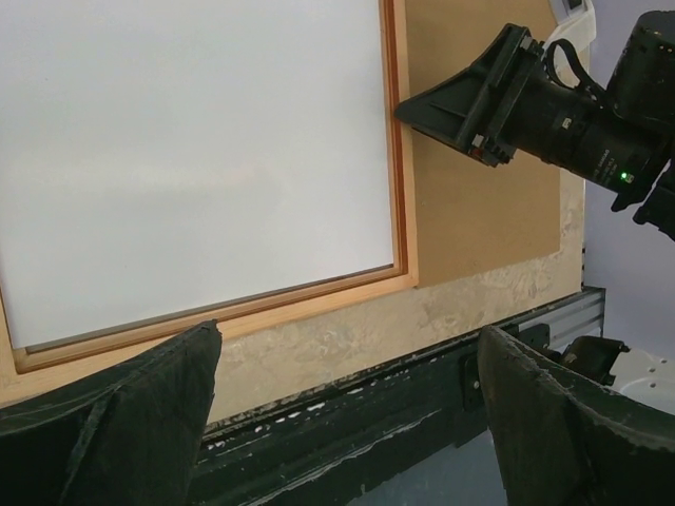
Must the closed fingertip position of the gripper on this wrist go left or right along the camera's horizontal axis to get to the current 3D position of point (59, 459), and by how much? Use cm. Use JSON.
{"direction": "left", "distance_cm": 4.6}

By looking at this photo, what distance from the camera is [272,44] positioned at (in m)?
0.35

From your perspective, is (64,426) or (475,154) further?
(475,154)

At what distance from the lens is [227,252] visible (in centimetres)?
34.6

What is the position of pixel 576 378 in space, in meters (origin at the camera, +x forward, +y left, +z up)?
(0.094, -0.052, -0.027)

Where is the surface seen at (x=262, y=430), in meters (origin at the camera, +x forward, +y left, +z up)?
(0.379, 0.062, -0.147)

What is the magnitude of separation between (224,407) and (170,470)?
0.845 feet

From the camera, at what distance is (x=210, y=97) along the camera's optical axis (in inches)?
12.96

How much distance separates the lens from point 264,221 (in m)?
0.36

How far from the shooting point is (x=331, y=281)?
15.89 inches

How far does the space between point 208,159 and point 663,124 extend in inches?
12.03

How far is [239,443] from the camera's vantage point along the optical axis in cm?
36.8

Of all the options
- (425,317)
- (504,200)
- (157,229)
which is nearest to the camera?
(157,229)

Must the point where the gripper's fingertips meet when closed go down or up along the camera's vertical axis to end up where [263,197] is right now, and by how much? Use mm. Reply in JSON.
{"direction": "up", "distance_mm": 69}

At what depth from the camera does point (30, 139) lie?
271 millimetres

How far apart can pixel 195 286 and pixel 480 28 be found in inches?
16.42

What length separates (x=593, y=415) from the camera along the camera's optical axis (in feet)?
0.24

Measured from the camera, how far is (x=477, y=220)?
521 millimetres

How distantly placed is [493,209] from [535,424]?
47.7 centimetres

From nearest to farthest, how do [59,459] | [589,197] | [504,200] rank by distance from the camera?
[59,459] → [504,200] → [589,197]

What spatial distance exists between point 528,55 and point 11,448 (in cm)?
35.5

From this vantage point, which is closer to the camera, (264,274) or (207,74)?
(207,74)

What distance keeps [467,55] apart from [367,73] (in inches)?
6.01

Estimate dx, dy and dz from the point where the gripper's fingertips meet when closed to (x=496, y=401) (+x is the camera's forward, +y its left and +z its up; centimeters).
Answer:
(-2.8, -3.9, -1.5)

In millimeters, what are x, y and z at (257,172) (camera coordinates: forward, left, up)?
(355, 61, 62)

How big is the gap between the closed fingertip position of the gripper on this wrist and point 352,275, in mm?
272

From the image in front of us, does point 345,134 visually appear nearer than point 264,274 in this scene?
No
